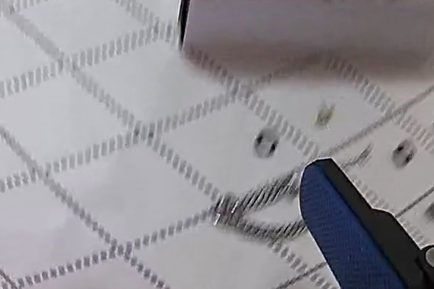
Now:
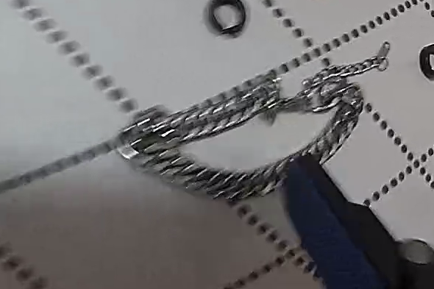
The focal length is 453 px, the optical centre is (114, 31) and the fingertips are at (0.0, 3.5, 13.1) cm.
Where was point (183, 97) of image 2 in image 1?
[243, 188]
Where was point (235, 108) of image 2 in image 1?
[271, 194]
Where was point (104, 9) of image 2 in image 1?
[197, 145]
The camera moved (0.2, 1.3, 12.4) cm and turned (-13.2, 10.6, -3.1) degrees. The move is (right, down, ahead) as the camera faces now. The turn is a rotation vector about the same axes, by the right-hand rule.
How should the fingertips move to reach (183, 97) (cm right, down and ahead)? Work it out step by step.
In image 1: (243, 188)
Lens distortion: too large to triangulate
Estimated depth ≈ 13.5 cm
Right of the camera = (x - centre x) · depth / focal length = (183 - 114) · 13.5 / 453 = 2.1 cm
Down from the camera = (y - centre y) · depth / focal length = (97 - 31) · 13.5 / 453 = 2.0 cm
Offset = (right, down, depth) - fingertips = (2.1, 2.0, 13.5) - (0.0, 3.5, 13.1) = (2.1, -1.5, 0.4) cm
Would the fingertips close on that exact spot? maybe
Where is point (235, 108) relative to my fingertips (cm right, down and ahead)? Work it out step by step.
In image 1: (271, 194)
Lens distortion: too large to triangulate
Estimated depth ≈ 13.6 cm
Right of the camera = (x - centre x) · depth / focal length = (235 - 114) · 13.6 / 453 = 3.6 cm
Down from the camera = (y - centre y) · depth / focal length = (108 - 31) · 13.6 / 453 = 2.3 cm
Offset = (right, down, depth) - fingertips = (3.6, 2.3, 13.6) - (0.0, 3.5, 13.1) = (3.6, -1.2, 0.5) cm
Would the fingertips close on that exact spot? maybe
